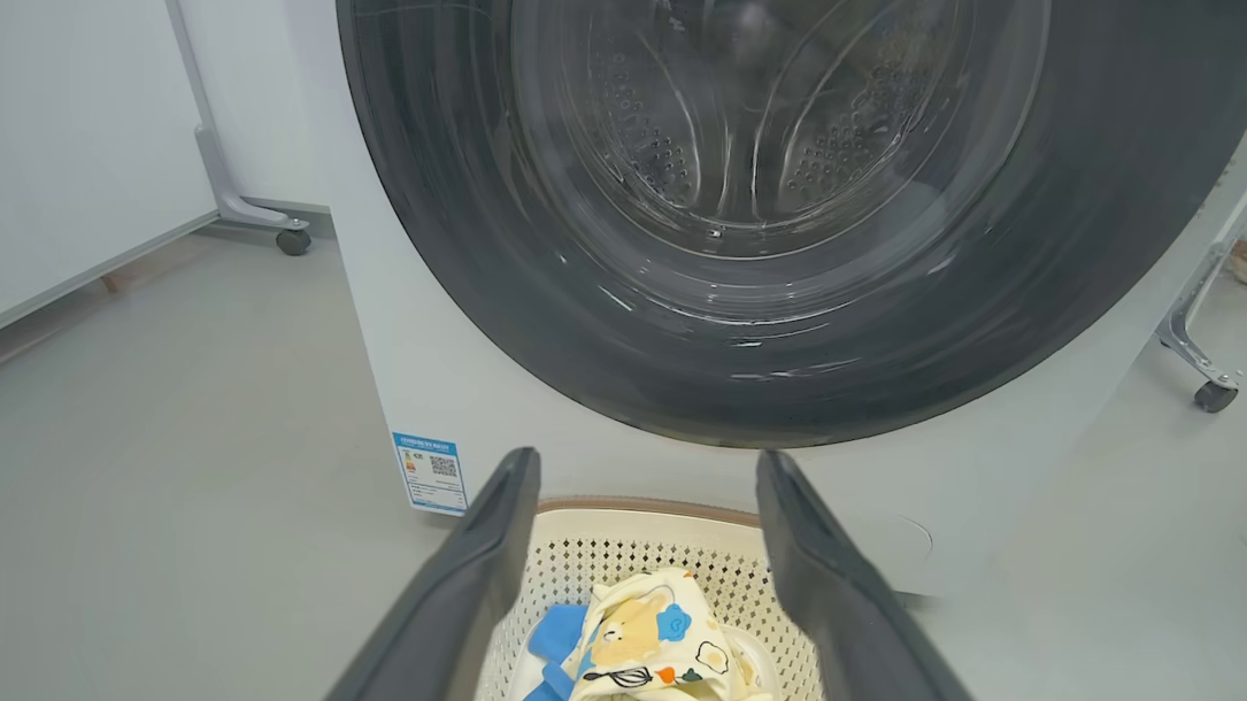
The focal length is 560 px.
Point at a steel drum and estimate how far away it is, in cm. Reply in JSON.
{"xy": [737, 133], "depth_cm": 36.5}
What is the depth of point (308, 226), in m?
1.154
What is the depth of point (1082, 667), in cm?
53.0
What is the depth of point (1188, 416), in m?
0.869
